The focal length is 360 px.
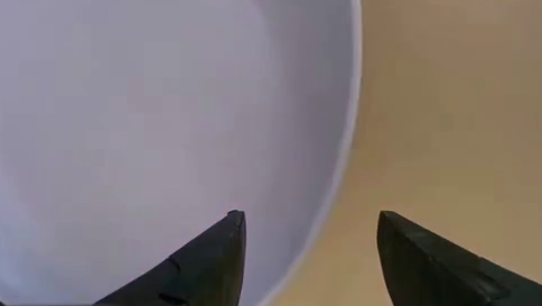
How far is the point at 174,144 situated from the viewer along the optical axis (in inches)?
6.03

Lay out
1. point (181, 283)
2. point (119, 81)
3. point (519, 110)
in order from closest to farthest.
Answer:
point (181, 283) < point (519, 110) < point (119, 81)

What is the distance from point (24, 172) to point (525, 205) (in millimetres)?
226

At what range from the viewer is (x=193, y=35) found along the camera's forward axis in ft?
0.46

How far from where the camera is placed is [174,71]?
146mm

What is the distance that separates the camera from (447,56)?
0.361 ft

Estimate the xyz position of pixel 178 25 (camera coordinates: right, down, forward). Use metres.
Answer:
(-0.035, -0.048, 0.140)

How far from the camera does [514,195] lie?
10.9 centimetres

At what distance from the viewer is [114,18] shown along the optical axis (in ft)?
0.50

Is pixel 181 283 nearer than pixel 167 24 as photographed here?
Yes

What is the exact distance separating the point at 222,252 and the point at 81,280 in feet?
0.48

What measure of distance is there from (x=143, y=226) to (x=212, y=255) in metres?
0.11

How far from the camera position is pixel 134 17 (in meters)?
0.15

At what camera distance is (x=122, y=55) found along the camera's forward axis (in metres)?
0.15

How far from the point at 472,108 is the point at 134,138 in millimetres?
132

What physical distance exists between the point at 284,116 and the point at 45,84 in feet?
0.40

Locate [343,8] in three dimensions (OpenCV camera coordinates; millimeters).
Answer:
(22, -43, 109)

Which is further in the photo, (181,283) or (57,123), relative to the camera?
(57,123)

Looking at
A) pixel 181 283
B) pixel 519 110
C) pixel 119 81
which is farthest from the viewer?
pixel 119 81

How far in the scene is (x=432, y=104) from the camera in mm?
115

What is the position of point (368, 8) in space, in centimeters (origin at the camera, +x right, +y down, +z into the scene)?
(3.1, -4.6, 11.6)

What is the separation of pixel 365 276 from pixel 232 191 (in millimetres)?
61

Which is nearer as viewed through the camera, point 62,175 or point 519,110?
point 519,110
